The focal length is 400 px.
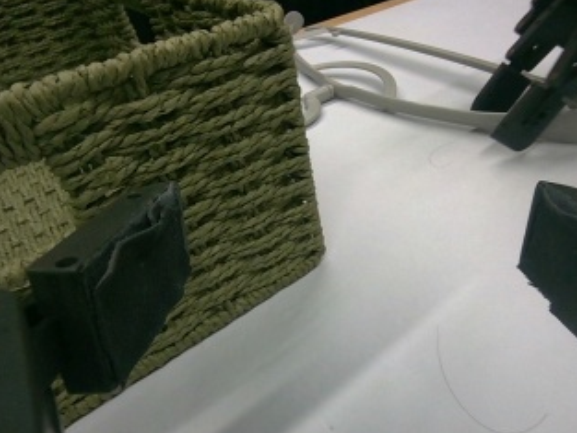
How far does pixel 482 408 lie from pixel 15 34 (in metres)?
0.486

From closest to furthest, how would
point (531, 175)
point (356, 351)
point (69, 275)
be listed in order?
point (69, 275) → point (356, 351) → point (531, 175)

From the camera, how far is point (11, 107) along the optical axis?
108 mm

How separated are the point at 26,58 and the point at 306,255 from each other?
1.251 feet

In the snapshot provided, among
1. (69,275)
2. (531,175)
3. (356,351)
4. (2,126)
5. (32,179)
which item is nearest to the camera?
(69,275)

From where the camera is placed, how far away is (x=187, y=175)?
145 mm

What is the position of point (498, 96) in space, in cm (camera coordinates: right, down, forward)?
(15.2, -8.7, 27.5)

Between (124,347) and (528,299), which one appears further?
(528,299)

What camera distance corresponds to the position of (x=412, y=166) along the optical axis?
263mm

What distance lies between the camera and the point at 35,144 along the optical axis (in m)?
0.115

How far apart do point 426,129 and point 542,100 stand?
0.287 ft

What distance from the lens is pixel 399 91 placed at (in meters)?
0.360

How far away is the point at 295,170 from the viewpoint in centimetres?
17.0

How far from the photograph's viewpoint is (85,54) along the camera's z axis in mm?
434

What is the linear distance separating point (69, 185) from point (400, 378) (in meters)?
0.134

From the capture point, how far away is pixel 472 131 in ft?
0.941

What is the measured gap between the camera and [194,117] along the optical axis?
136 millimetres

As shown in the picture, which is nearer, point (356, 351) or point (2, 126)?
point (2, 126)

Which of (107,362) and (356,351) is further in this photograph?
(356,351)

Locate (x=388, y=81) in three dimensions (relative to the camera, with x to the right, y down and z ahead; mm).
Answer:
(92, -123, 359)

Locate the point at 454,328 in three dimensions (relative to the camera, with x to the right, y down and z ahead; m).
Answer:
(0.071, 0.048, 0.165)

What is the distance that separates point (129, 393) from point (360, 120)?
25.0 cm

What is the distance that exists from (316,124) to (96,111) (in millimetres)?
230
